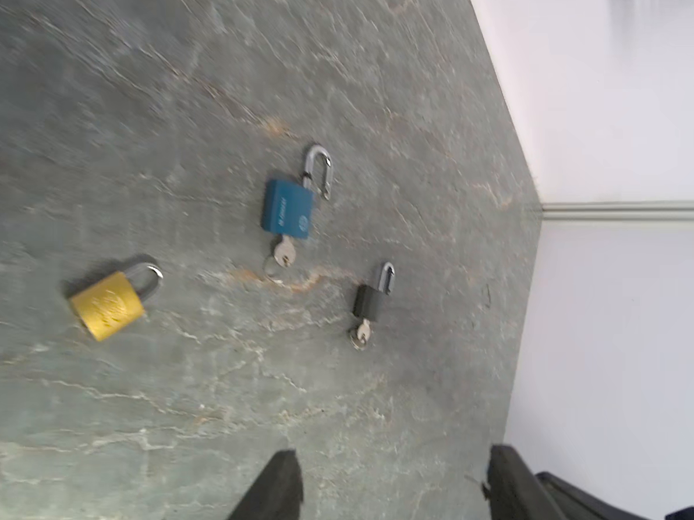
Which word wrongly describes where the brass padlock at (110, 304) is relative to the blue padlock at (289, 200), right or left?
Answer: Right.
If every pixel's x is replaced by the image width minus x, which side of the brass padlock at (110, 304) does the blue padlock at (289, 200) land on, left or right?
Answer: Left.
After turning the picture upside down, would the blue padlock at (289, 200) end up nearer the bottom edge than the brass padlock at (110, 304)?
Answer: Yes.
